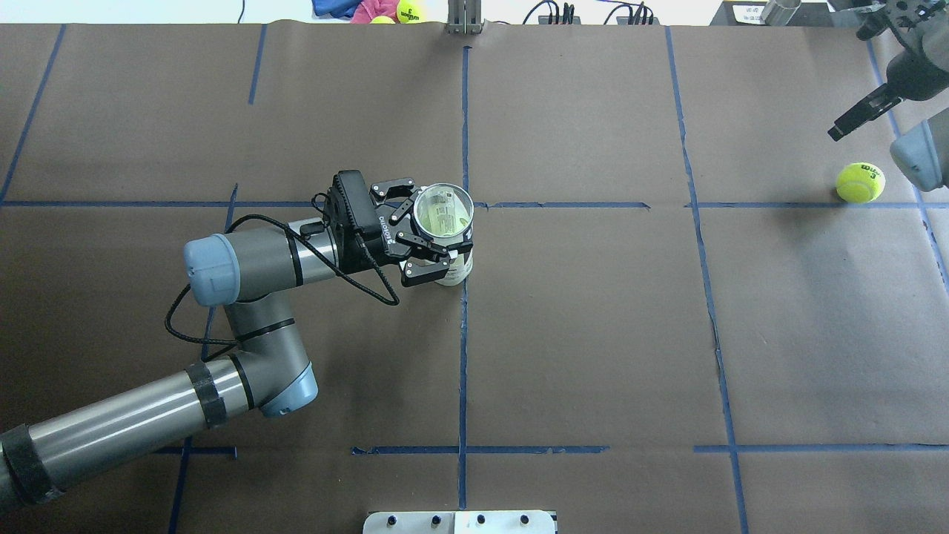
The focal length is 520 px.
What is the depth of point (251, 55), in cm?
100.7
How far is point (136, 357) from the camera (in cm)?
79.6
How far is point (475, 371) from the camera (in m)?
0.792
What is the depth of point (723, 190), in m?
0.906
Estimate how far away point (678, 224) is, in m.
0.889
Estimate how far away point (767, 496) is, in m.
0.736
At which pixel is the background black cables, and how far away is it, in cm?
(568, 16), 110.7 cm
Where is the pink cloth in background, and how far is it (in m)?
(368, 10), 1.161 m
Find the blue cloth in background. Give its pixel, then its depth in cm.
(322, 9), 117.6 cm
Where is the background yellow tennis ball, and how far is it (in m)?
(407, 11), 1.120 m
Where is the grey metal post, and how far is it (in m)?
(464, 16), 0.990 m
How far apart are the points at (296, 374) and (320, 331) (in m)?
0.172
